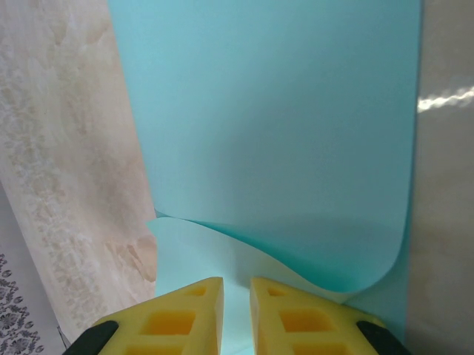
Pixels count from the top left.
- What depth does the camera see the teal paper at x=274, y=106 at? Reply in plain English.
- Approximately 7 cm.
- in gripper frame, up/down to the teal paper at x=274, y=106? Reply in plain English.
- I'd say 6 cm up.
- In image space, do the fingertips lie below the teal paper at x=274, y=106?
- Yes.
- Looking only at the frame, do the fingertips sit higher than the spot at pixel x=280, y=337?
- Yes.
